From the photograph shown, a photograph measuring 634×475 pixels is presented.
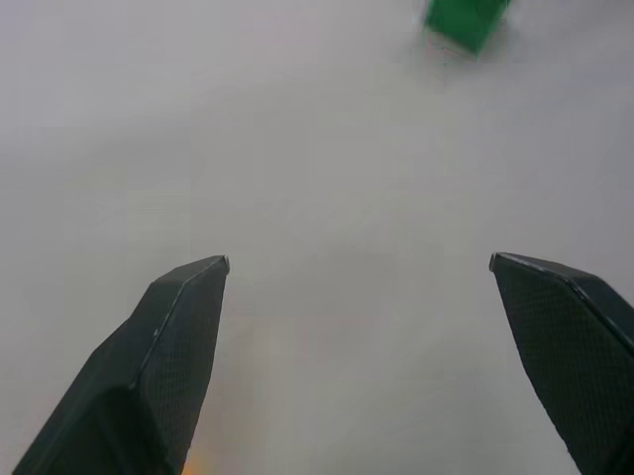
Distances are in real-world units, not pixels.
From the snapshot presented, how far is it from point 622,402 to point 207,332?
0.074 metres

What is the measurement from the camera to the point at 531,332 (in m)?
0.083

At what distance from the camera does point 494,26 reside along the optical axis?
17.7 centimetres

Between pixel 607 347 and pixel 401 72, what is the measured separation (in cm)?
14.6

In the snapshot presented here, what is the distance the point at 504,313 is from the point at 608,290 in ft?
0.081

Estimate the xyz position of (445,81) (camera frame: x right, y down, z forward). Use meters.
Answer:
(0.057, -0.070, 0.172)

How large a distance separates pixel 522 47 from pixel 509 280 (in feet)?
0.445

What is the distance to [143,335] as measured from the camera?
0.201 ft

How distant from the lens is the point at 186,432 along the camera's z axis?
0.223 ft

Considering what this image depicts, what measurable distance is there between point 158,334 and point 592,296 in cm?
7.4

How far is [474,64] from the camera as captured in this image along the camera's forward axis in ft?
0.569

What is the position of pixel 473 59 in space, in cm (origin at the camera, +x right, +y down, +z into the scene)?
(7.0, -8.1, 17.4)

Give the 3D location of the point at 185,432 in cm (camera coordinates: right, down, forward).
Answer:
(-2.3, 3.4, 6.8)

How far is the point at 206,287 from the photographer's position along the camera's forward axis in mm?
84

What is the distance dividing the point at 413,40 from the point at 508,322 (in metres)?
0.141

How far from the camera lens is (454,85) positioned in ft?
0.561

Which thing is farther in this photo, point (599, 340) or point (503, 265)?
point (503, 265)

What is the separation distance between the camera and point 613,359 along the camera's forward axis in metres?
0.061

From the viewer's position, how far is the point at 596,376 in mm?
64
